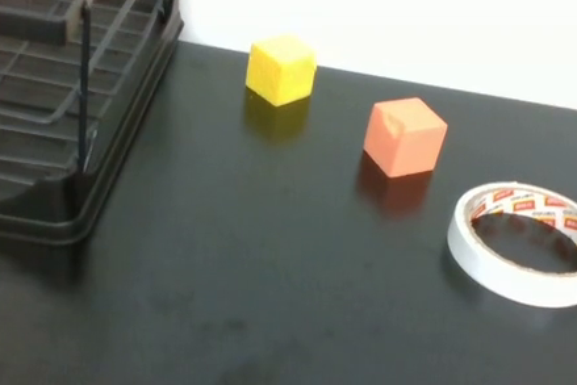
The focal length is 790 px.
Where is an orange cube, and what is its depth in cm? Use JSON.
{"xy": [404, 141], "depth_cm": 53.7}
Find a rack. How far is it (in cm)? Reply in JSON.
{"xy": [9, 76], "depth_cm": 55.1}
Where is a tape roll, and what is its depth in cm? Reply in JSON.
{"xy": [532, 287], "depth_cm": 47.4}
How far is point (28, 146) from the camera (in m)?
0.489
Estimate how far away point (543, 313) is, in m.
0.471
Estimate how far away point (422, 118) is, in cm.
54.6
